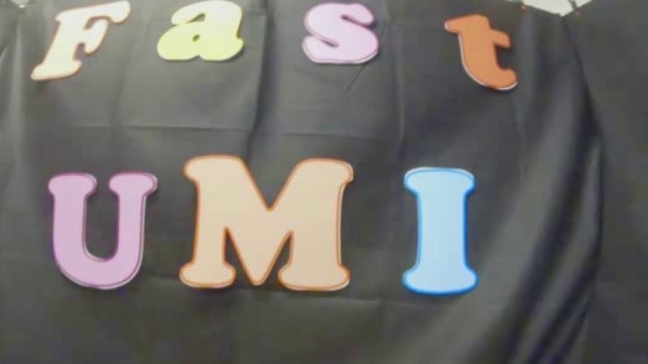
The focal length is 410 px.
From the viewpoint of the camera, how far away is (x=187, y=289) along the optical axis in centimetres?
78.9

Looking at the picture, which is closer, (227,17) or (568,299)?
(568,299)

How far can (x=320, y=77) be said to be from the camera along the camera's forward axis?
91.0cm

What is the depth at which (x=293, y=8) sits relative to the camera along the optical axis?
3.165ft

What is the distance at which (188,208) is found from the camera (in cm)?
82.8

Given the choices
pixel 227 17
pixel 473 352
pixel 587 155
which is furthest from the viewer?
pixel 227 17

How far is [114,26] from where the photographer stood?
0.960m

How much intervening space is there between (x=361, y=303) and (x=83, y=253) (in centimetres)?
63.5

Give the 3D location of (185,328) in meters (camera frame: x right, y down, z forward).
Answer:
(-0.289, 0.354, 0.770)

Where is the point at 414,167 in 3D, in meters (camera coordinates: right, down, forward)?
(0.193, -0.039, 0.856)

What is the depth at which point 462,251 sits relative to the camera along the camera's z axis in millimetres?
798

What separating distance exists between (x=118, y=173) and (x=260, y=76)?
41.7 centimetres

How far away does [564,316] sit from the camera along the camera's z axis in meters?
0.728

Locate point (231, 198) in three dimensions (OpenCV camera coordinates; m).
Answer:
(-0.193, 0.038, 0.835)

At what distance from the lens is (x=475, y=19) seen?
0.965 m

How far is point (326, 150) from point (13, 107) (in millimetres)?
880

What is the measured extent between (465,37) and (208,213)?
31.72 inches

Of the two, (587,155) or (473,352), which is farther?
(587,155)

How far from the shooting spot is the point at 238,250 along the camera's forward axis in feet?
2.660

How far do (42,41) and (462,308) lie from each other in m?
1.388

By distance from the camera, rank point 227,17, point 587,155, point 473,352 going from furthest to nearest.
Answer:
point 227,17, point 587,155, point 473,352

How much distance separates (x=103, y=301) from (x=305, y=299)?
45.9 cm

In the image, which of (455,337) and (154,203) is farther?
(154,203)
